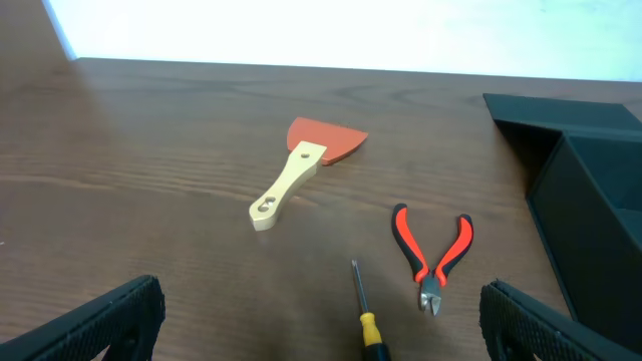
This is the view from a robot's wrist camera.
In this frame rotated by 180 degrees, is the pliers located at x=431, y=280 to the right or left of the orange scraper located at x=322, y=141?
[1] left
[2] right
[1]
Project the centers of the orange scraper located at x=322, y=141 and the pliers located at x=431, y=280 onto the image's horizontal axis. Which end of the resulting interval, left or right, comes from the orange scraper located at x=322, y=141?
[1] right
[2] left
[2]
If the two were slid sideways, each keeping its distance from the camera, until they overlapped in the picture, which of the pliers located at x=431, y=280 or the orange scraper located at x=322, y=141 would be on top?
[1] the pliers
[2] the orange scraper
[1]
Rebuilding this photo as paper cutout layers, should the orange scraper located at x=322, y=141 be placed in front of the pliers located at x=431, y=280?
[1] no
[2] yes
[1]
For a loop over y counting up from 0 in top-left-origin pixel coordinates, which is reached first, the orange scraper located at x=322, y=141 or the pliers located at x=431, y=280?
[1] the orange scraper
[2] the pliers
[1]
